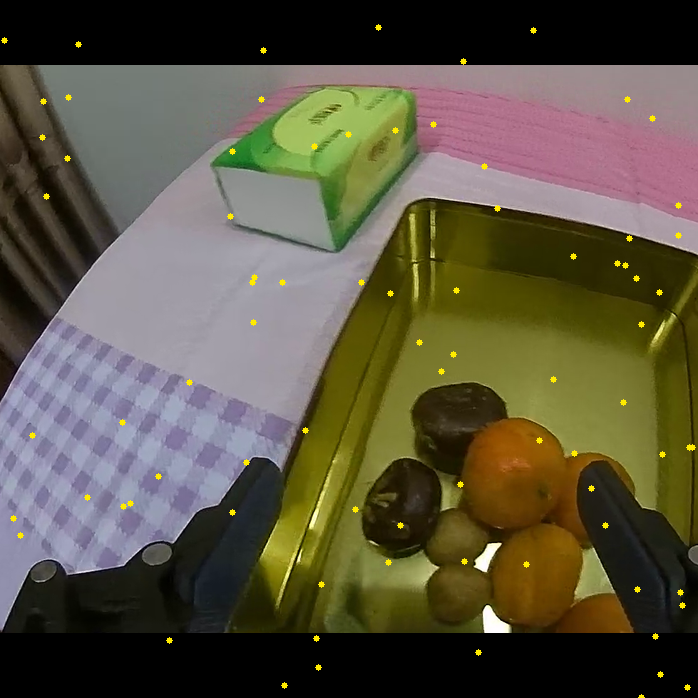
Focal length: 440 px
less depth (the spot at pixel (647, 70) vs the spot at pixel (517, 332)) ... spot at pixel (517, 332)
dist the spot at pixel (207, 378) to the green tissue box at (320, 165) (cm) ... 14
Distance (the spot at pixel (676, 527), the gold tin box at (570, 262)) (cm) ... 16
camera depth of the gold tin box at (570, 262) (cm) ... 22
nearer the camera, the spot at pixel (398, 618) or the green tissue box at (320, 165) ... spot at pixel (398, 618)
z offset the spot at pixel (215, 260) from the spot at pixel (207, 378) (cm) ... 6
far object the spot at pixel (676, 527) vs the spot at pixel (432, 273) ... spot at pixel (432, 273)
